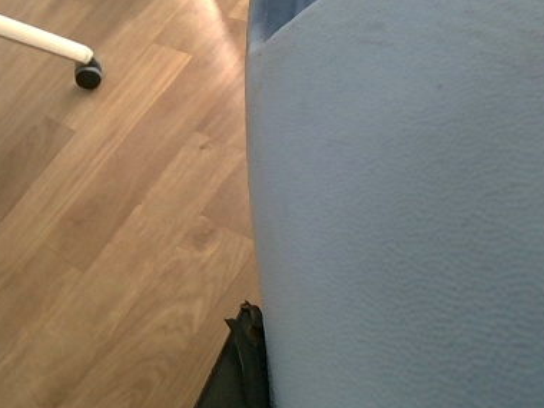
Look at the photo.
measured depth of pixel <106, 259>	31in.
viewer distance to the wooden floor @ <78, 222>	33in.
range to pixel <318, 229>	3in.
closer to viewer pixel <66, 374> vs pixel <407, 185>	Pixel <407, 185>.
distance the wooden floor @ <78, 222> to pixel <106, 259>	4in.
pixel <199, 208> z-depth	31in.
